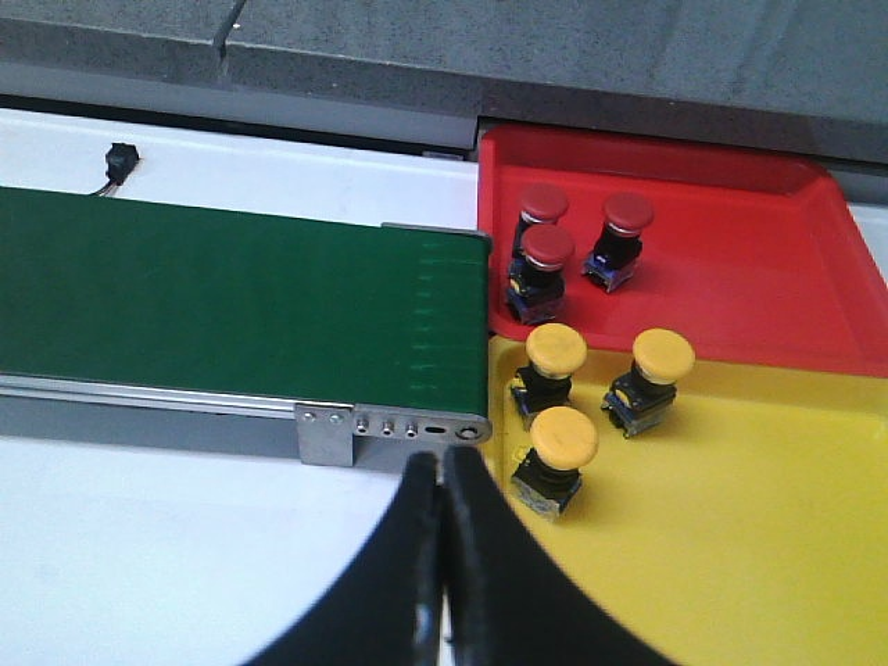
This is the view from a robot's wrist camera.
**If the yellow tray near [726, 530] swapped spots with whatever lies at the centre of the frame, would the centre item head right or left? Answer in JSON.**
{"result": "right"}

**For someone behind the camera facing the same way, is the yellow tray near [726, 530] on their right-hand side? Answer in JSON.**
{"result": "yes"}

